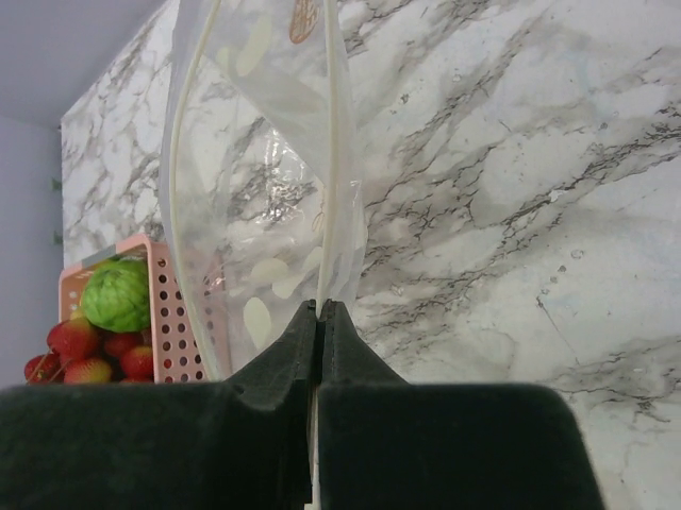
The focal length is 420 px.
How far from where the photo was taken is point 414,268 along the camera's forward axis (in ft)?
0.99

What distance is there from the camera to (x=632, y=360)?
0.726 ft

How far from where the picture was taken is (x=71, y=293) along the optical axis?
1.594 feet

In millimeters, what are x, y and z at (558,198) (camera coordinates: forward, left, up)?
(248, -128, 36)

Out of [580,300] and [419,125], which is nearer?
[580,300]

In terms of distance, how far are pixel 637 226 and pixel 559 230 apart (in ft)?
0.13

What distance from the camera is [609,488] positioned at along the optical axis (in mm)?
224

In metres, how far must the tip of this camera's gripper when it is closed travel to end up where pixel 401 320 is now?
0.17

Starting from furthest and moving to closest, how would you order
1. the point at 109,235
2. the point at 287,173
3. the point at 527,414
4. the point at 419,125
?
the point at 109,235 → the point at 419,125 → the point at 287,173 → the point at 527,414

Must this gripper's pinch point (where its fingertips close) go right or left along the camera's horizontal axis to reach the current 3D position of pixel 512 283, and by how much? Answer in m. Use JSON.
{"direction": "right", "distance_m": 0.112}

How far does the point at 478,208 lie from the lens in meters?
0.28

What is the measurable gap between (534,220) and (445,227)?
58 mm

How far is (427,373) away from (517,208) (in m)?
0.13

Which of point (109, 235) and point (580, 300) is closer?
point (580, 300)

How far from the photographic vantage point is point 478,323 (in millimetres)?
272

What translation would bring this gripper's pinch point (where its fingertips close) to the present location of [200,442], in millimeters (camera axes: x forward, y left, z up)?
(-117, 5, 5)

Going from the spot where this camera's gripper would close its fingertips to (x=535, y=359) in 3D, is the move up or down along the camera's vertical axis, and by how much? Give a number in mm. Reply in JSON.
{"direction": "down", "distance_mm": 42}

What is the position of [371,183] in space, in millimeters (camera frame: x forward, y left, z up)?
(327, -22, 59)

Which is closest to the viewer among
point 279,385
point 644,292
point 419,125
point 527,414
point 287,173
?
point 527,414

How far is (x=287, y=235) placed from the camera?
0.27 m

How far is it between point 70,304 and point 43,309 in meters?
0.29

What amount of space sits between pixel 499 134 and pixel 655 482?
0.21 meters

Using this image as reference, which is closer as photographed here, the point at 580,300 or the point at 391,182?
the point at 580,300

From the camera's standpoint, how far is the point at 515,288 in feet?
0.85

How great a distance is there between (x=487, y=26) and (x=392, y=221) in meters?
0.15

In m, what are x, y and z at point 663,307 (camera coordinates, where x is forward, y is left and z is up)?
(0.215, -0.167, -0.026)

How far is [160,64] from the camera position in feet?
1.77
